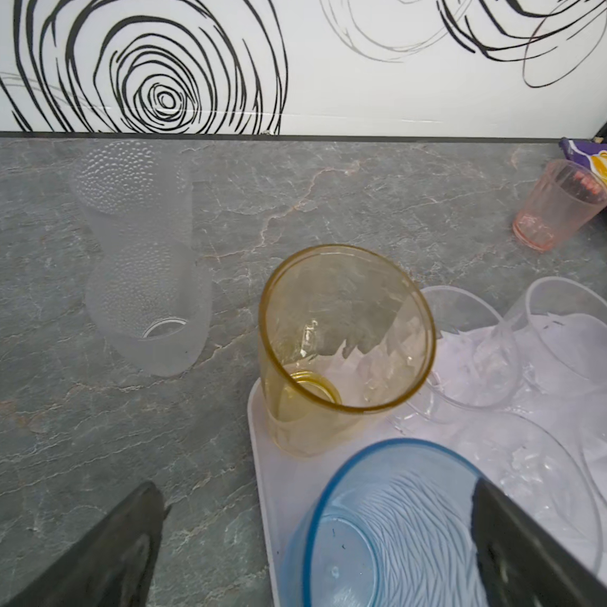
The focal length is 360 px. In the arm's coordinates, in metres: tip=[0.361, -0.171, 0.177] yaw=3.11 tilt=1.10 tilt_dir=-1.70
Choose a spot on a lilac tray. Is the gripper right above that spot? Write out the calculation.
Lilac tray: pixel (262, 466)
Going straight down, the gripper lands at: (266, 542)
Offset right in the image ~ -0.005 m
Offset up in the image ~ 0.042 m
Image right, in the arm's axes = (cos(yaw), sin(yaw)) = (cos(3.11), sin(3.11)) = (-1.000, 0.032)
Image up, in the arm's axes = (-sin(yaw), cos(yaw)) = (-0.032, -1.000)
Move = offset right * image right + offset up * image up = -0.005 * (-1.000, 0.032) + 0.042 * (-0.032, -1.000) = (0.004, -0.042) m
Goal = tip + move = (0.361, -0.171) + (0.004, -0.042) = (0.365, -0.213) m
Distance to move = sqrt(0.004**2 + (-0.042)**2) = 0.042 m
Lined up (within 0.02 m)? 0.042 >= 0.02, so no
